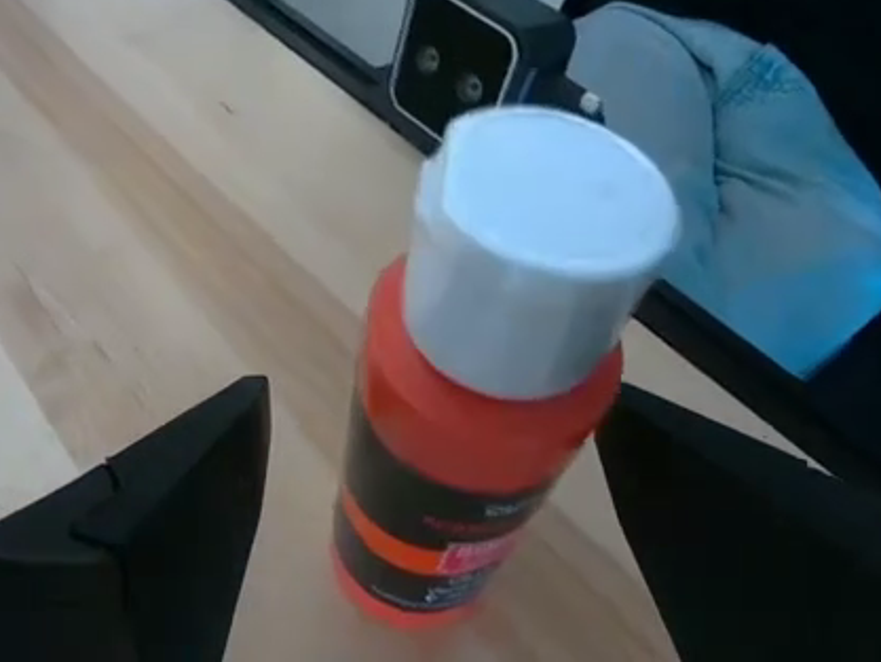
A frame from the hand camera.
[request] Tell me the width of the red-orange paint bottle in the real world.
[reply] roughly 3.1 cm
